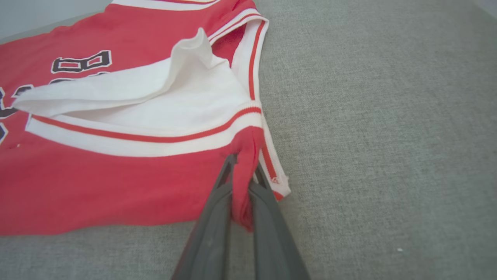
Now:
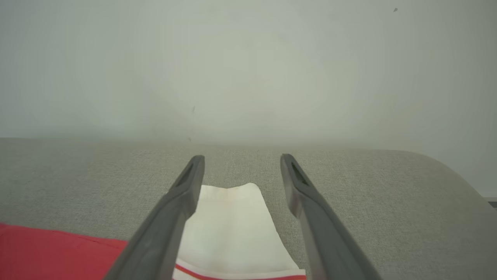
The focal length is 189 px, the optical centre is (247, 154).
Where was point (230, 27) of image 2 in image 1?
out of view
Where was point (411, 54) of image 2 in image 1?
out of view
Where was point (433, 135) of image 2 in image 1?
out of view
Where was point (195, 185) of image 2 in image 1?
on the gripper
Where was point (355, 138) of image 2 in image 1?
out of view
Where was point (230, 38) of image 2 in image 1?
out of view
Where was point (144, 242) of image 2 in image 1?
on the gripper
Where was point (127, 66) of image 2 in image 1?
out of view
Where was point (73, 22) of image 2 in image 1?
out of view
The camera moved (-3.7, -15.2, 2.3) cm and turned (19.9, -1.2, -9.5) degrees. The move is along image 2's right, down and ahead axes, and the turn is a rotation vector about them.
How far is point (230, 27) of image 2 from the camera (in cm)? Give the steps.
Match in image 1: out of view, so can't triangulate
Depth by eye ≈ 33.1 cm
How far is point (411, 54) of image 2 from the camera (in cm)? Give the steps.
Match in image 1: out of view, so can't triangulate
Depth by eye ≈ 33.0 cm
